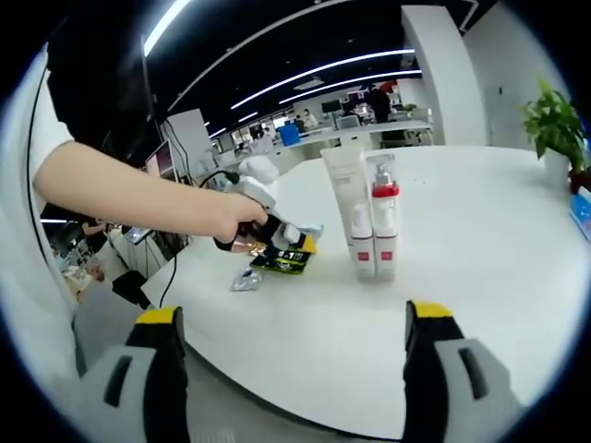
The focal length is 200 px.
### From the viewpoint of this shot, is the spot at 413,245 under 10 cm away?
nope

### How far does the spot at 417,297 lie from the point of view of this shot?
It's about 20.4 cm away.

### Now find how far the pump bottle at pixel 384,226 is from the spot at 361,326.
That's roughly 12.6 cm.

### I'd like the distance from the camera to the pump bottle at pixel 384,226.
Close to 21.3 cm.

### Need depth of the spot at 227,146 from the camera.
517.8 cm.

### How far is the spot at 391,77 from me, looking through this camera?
Roughly 385.9 cm.

